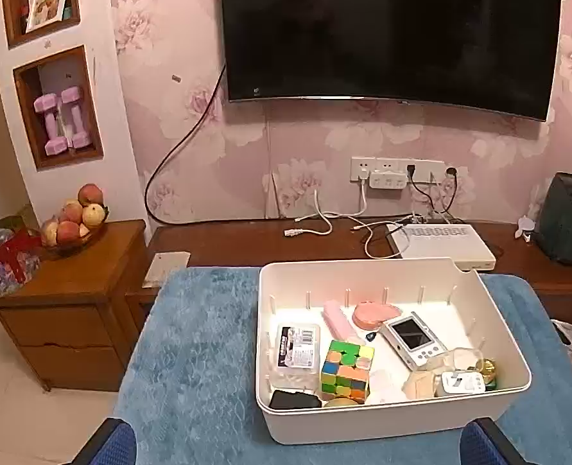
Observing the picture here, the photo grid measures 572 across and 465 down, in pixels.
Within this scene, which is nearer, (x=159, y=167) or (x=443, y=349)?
(x=443, y=349)

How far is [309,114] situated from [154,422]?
3.422ft

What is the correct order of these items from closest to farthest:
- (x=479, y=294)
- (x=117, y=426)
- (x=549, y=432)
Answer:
(x=117, y=426) < (x=549, y=432) < (x=479, y=294)

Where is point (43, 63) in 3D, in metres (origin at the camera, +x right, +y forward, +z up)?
(-0.765, 1.019, 0.585)

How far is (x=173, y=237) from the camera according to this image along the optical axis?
54.10 inches

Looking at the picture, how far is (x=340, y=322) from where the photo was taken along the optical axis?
533 mm

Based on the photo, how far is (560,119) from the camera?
1178 mm

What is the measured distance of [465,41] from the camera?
1030 mm

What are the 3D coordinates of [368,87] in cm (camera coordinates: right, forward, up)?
(24.3, 113.4, 44.9)

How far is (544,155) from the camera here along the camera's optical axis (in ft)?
4.137

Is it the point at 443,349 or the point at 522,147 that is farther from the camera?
the point at 522,147

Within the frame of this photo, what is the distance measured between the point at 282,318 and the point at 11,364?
55.71 inches

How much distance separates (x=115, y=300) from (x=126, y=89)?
68.2cm

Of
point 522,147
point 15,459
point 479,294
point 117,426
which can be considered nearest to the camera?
point 117,426

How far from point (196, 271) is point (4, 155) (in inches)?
88.33

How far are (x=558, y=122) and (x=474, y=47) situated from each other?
0.477 metres

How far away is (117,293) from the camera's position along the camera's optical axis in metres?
1.031

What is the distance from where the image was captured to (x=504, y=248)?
4.102ft

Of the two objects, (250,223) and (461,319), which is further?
(250,223)

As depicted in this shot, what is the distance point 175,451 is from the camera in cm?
38.8

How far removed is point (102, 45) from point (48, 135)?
39.1cm

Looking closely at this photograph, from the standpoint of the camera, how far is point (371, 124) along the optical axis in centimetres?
124.8

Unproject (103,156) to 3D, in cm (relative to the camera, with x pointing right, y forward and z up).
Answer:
(-58.9, 118.4, 27.0)
